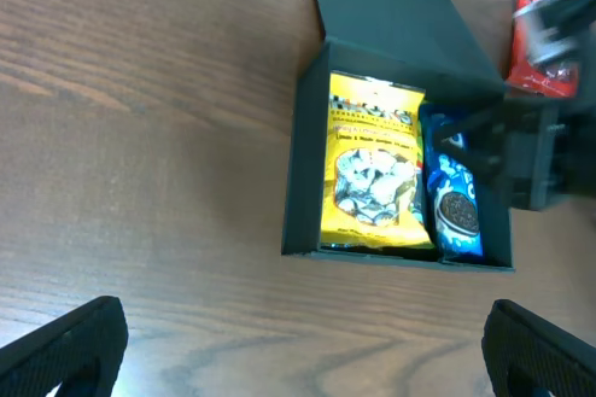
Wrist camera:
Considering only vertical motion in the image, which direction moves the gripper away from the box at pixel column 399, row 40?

Down

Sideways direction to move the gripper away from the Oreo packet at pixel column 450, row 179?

Left

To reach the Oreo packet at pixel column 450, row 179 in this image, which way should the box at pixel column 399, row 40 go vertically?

Down

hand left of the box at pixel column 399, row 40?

Yes

